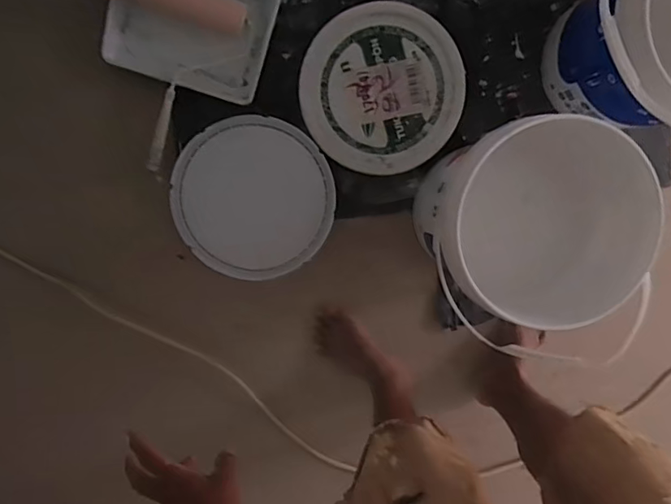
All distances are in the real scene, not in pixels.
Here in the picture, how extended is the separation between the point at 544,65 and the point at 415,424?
29.30 inches

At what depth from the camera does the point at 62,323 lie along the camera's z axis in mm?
804

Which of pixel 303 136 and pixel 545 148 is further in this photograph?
pixel 303 136

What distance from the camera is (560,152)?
82.9 centimetres

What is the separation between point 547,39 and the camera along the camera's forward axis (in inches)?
38.89

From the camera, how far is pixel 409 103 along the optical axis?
952 mm

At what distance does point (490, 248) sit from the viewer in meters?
0.882

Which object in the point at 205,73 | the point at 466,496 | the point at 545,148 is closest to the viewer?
the point at 466,496

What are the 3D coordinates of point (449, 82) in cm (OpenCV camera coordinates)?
(20.8, -30.8, 94.0)

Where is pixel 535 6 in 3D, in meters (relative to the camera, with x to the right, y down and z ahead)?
(0.380, -0.465, 0.980)

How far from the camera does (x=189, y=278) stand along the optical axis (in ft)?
3.311

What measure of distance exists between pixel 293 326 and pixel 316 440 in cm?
24.7

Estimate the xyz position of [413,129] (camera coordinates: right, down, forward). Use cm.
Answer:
(14.6, -22.8, 96.3)

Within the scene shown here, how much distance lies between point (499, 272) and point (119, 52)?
0.761 m

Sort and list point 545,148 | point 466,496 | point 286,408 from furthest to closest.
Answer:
point 286,408 → point 545,148 → point 466,496

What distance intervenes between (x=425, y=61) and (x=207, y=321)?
2.095 feet

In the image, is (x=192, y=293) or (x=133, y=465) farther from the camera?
(x=192, y=293)

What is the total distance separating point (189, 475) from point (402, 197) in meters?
0.658

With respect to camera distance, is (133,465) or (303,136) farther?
(303,136)

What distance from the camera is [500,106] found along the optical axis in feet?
3.286

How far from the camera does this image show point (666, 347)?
1.110m

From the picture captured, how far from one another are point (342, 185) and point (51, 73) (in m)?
0.550

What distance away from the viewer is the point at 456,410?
3.395ft
